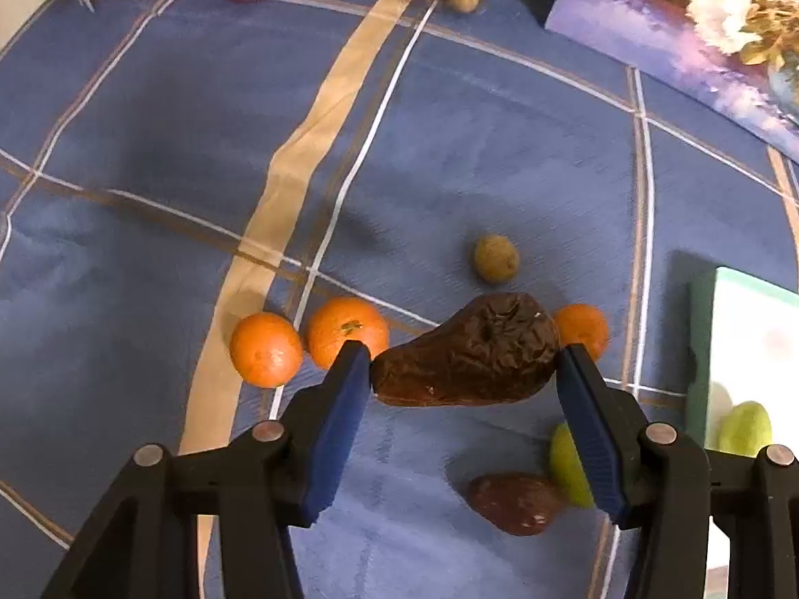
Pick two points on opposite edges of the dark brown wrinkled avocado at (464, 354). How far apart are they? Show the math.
Real size ≈ 2.8 cm
Edges: (460, 310), (470, 405)
Apparent size = sqrt((470 - 460)^2 + (405 - 310)^2) = 96 px
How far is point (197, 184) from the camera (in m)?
0.22
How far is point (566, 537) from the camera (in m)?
0.19
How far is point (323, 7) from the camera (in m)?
0.30
